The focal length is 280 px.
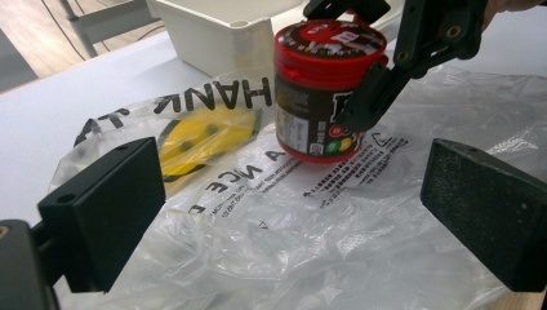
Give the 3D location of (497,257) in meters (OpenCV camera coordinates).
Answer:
(0.054, 0.025, 0.067)

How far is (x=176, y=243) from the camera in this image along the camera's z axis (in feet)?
0.468

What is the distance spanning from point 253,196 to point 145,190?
0.119 metres

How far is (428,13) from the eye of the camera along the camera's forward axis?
13.7 centimetres

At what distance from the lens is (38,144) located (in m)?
0.275

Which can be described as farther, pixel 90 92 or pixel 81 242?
pixel 90 92

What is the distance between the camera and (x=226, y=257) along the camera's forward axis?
5.06 inches

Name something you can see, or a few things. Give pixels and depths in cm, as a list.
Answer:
- crinkly plastic bag [271,218]: 18.8 cm
- red candy can [327,91]: 15.2 cm

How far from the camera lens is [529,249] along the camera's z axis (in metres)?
0.062

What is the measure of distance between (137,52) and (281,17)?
0.231 meters

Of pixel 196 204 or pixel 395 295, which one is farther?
pixel 196 204

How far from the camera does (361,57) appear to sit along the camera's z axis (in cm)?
14.3

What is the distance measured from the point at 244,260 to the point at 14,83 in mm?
1702

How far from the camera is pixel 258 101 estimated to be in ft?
0.842

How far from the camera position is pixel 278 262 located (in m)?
0.126

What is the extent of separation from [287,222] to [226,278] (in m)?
0.068

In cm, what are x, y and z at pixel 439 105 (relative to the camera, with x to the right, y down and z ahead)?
(14.8, -4.5, 24.9)

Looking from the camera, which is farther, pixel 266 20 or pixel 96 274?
pixel 266 20
